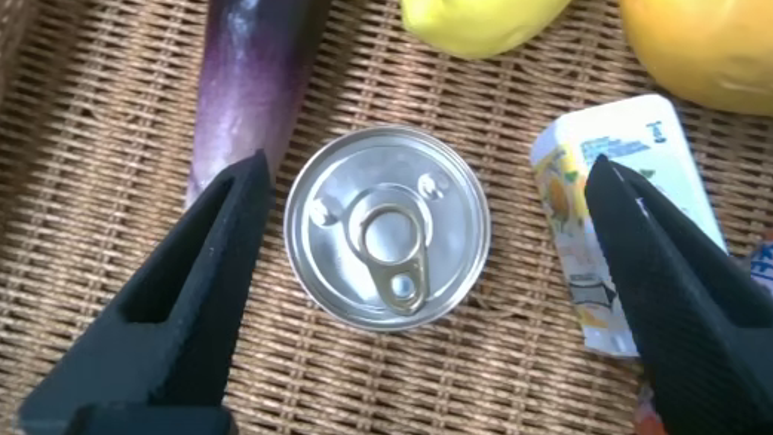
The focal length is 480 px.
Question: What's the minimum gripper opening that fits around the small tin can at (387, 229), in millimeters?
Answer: 64 mm

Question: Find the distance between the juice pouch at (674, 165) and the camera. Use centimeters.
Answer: 15.2 cm

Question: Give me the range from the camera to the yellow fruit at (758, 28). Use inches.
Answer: 6.3 in

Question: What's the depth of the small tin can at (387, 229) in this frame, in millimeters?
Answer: 151 mm

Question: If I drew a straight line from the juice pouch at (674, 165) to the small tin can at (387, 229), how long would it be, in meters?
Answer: 0.093 m

